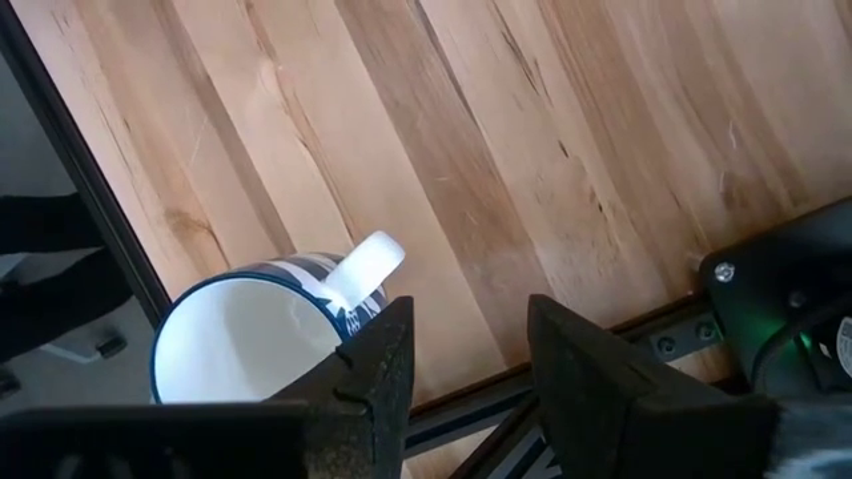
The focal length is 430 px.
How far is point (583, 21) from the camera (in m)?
0.234
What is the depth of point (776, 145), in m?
0.232
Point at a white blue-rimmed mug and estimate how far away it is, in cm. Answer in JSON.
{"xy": [264, 318], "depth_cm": 23.7}
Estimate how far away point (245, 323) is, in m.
0.215
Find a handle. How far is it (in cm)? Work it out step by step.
Location: (365, 268)
Opposite edges: (337, 294), (395, 241)
Size in the image = √((395 − 337)² + (294 − 241)²) = 79 px
Physical size ≈ 3.2 cm
Distance from the camera = focal length × physical size / size in the image = 430 × 3.2 / 79 = 17.4 cm
